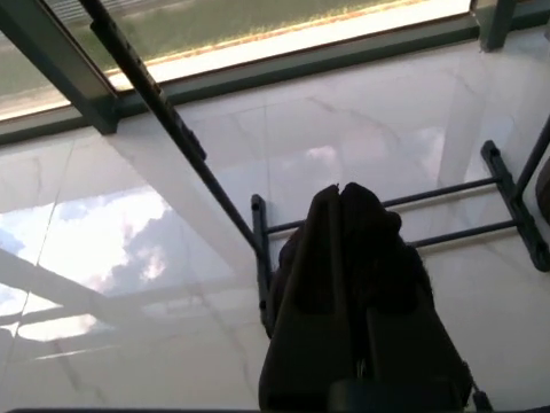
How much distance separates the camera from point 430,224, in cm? 102.4 cm
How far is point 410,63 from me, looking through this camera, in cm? 135.7 cm
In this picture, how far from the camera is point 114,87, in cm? 155.1 cm
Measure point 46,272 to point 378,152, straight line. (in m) 1.135 m
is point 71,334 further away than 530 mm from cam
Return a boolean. true
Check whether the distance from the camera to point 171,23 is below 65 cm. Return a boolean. false
